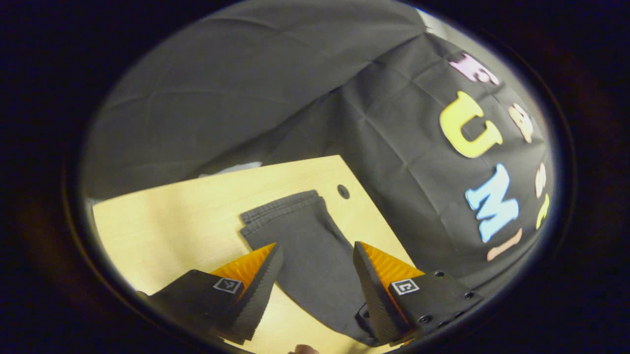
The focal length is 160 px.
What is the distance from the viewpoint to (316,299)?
21.0 cm

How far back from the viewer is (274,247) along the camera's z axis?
5.04 inches

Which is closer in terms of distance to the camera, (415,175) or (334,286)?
(334,286)

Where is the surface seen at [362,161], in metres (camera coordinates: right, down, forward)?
(0.250, -0.116, 0.820)

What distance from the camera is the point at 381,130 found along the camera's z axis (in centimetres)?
71.4

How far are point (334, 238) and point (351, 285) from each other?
0.138 metres

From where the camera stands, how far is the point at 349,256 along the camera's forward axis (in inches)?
12.79

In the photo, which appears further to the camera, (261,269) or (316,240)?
(316,240)

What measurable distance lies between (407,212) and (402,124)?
499mm

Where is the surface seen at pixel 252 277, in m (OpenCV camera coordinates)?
(-0.040, 0.070, 0.076)

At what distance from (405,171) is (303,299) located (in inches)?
28.56

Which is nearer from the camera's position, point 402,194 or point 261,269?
point 261,269

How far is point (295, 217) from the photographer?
0.303 meters

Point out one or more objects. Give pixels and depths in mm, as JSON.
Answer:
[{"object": "jeans", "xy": [308, 249], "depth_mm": 274}]

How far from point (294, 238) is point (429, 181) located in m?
0.686

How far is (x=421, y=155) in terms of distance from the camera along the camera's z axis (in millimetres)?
627

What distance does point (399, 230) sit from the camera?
2.326 ft

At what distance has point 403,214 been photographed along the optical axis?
0.699 m
